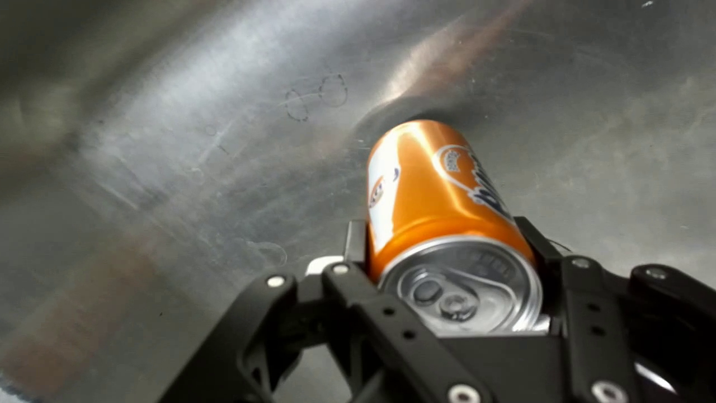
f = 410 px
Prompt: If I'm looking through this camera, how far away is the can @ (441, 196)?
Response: 0.140 m.

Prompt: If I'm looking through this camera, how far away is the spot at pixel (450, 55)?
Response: 0.202 m.

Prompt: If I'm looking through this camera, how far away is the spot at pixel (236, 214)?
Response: 0.268 m.

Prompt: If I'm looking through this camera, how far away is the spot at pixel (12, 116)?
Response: 0.210 m.

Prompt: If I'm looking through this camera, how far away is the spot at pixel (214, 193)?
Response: 0.261 m.

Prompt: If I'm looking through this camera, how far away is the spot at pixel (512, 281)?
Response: 0.130 m.

